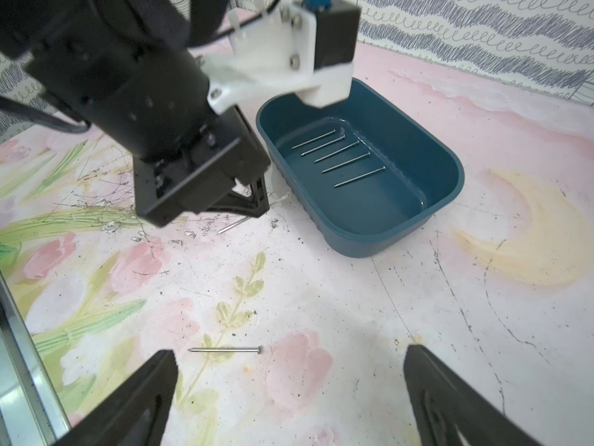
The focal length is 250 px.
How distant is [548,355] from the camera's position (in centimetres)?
23.7

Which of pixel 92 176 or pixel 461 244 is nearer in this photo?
pixel 461 244

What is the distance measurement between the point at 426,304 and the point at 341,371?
4.23 inches

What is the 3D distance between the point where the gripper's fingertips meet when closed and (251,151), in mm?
87

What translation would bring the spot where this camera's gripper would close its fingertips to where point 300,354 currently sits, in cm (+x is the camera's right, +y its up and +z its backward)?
(0.6, -7.1, -15.0)

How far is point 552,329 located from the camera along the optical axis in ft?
0.814

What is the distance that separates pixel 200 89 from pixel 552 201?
414 millimetres

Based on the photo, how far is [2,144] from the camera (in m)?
0.446

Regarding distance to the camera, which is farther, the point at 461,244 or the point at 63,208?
the point at 63,208

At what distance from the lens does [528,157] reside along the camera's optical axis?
35.7 cm

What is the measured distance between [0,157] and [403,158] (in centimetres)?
68.4

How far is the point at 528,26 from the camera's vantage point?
407 millimetres

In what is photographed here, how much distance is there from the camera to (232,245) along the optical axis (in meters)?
0.311

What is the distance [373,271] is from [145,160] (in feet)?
0.795

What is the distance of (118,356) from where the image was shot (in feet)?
0.828

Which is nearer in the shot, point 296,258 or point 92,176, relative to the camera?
point 296,258

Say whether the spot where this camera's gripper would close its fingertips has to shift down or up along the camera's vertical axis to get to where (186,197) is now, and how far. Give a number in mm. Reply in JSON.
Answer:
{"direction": "up", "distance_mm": 60}

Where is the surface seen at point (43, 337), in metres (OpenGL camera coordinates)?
(-0.278, -0.117, -0.265)

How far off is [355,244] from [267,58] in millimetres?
164

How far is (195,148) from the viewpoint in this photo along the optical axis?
0.400 ft

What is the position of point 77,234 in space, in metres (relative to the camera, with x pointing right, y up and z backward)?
(-0.304, -0.015, -0.333)

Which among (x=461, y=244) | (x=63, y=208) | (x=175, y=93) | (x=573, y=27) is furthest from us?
(x=573, y=27)

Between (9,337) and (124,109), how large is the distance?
337 mm

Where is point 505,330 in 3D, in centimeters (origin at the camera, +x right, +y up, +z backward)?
(19.9, -9.6, -24.9)

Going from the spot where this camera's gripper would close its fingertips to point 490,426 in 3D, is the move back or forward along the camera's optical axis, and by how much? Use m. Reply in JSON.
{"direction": "back", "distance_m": 0.035}

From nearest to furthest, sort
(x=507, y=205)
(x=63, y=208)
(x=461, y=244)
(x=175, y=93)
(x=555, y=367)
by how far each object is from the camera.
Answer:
(x=175, y=93)
(x=555, y=367)
(x=461, y=244)
(x=507, y=205)
(x=63, y=208)

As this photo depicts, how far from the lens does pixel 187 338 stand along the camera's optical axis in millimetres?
258
